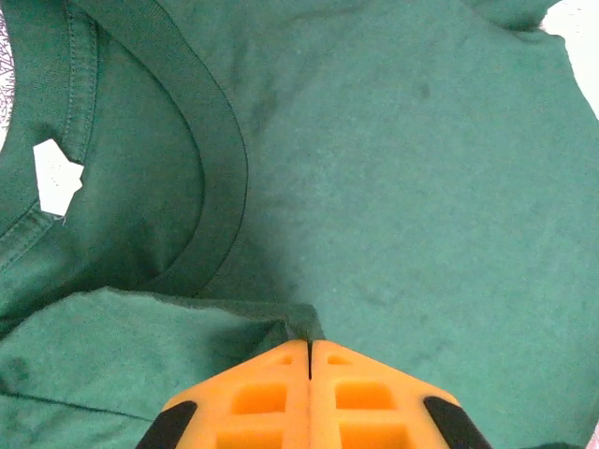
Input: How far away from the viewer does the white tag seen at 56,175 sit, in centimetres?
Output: 16 cm
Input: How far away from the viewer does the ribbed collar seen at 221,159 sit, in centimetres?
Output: 20 cm
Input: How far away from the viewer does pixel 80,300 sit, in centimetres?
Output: 17 cm
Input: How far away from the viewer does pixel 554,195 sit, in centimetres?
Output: 34 cm
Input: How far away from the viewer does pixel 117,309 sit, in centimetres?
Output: 17 cm
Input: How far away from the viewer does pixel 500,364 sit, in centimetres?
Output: 34 cm
